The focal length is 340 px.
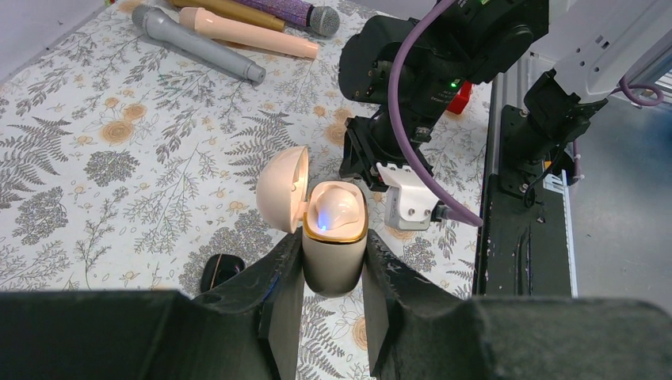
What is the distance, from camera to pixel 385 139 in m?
0.36

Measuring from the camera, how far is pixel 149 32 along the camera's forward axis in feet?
1.78

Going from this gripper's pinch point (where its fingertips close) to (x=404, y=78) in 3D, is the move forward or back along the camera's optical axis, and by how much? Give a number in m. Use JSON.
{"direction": "forward", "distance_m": 0.146}

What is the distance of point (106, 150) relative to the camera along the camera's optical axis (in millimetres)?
450

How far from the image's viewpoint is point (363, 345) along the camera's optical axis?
37.8 cm

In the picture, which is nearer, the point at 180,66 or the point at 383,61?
the point at 383,61

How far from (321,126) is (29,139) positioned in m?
0.39

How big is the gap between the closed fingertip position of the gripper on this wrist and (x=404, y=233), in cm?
32.6

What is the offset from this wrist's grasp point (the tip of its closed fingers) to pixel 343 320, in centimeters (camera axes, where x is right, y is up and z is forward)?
(0.9, -12.6, 23.9)

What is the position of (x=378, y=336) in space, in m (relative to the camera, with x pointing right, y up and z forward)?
(0.010, -0.036, 0.086)

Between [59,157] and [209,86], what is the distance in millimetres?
223

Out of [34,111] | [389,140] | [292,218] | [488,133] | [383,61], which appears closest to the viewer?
[292,218]

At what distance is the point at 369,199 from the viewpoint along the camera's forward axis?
1.571ft

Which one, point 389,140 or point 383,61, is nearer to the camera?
point 383,61

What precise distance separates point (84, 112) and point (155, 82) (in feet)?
0.35

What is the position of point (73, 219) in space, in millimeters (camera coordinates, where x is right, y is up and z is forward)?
(-310, -31, 396)

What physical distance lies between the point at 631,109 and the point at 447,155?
466 mm

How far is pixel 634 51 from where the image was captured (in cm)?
37.2

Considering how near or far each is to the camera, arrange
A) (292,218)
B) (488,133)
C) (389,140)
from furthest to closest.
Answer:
(488,133) > (389,140) > (292,218)

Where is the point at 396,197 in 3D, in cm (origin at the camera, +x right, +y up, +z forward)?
(5.7, -0.4, 33.3)

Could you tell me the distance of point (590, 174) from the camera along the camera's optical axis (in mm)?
576

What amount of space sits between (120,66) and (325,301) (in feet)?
1.57

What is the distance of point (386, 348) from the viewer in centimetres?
7.2

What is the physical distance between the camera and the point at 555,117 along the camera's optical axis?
462mm

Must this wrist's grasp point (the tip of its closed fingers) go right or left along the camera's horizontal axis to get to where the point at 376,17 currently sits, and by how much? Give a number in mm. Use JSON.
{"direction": "right", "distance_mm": 33}

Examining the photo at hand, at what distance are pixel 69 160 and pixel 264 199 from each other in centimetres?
45.7

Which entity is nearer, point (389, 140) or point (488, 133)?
point (389, 140)
